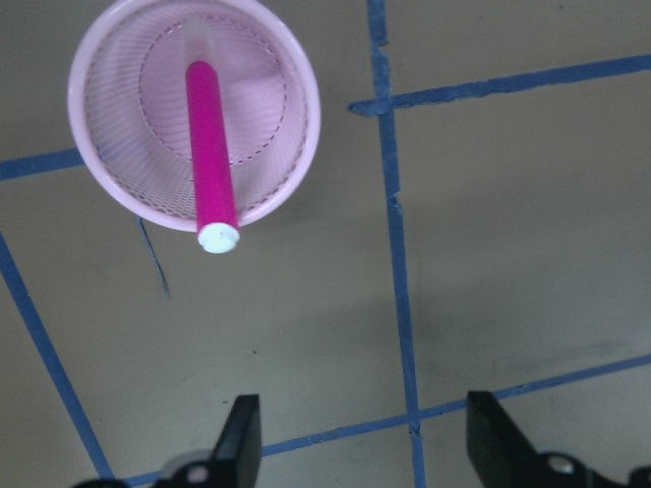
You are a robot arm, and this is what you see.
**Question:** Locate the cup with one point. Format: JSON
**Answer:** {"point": [262, 122]}

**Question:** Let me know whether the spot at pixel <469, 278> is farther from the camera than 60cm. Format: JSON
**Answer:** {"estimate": false}

